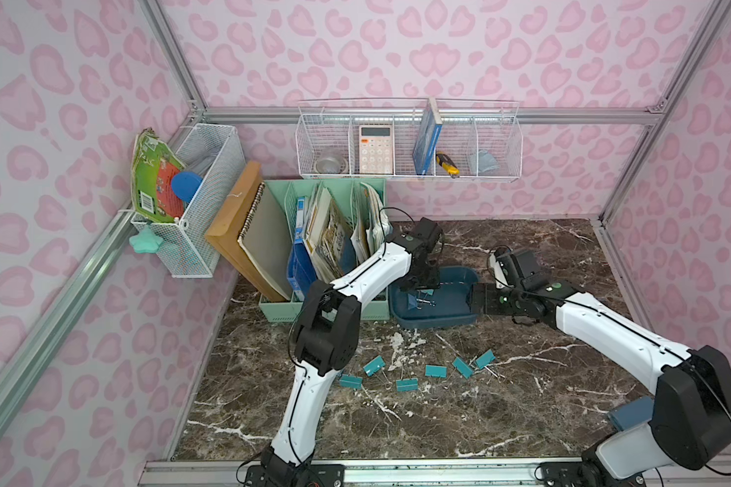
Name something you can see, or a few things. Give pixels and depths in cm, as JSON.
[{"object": "yellow black small tool", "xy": [445, 162], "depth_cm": 96.4}, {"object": "blue book in basket", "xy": [425, 147], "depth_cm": 90.6}, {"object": "grey spiral notebook", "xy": [267, 223], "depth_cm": 87.4}, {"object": "white orange calculator", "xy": [376, 155], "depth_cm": 95.8}, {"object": "clear tape roll", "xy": [327, 164], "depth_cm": 97.8}, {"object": "green packaged card", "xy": [154, 166], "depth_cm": 73.1}]
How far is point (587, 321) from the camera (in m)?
0.56
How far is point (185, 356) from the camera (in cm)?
92.5
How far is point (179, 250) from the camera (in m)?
0.75
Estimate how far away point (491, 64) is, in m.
0.90
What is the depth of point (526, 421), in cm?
82.8
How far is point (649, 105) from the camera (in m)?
0.97
